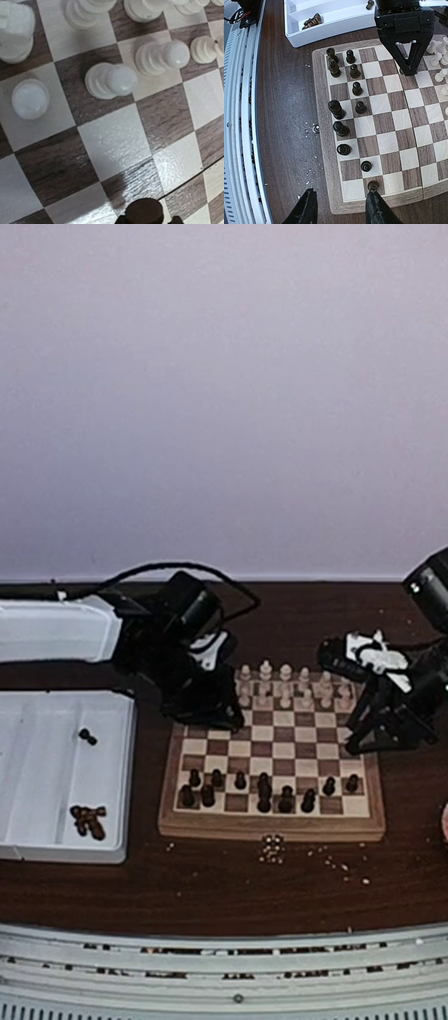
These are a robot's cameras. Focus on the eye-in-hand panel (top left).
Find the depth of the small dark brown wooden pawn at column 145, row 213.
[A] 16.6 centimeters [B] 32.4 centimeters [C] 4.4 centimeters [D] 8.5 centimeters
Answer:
D
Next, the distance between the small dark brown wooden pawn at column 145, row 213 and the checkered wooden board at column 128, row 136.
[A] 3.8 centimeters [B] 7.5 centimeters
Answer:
A
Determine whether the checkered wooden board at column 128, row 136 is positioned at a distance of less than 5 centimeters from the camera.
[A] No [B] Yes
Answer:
A
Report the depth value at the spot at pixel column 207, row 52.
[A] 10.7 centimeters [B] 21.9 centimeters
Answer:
A
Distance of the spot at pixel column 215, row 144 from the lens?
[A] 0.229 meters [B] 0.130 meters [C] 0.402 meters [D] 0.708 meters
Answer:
B
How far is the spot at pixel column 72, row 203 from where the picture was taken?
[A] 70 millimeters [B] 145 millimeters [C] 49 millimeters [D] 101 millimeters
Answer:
D
